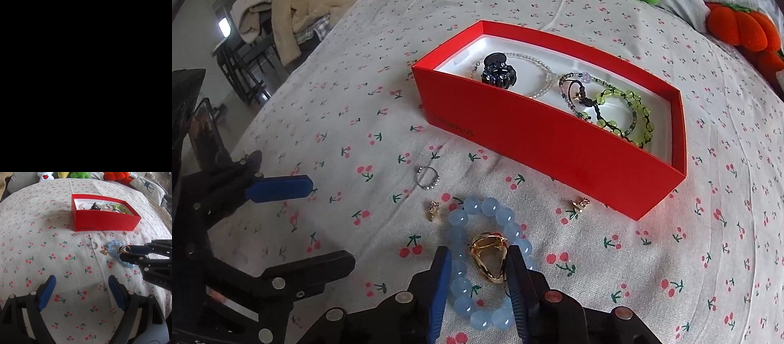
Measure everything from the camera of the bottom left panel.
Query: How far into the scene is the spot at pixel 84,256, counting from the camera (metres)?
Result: 0.150 m
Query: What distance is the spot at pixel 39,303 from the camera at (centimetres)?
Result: 5.9 cm
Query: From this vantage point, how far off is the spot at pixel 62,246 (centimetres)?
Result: 15.0 cm
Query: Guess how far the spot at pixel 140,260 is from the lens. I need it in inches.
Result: 4.2 in
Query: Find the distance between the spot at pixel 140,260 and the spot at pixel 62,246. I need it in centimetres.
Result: 14.0 cm
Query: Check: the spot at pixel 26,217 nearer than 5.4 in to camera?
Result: no
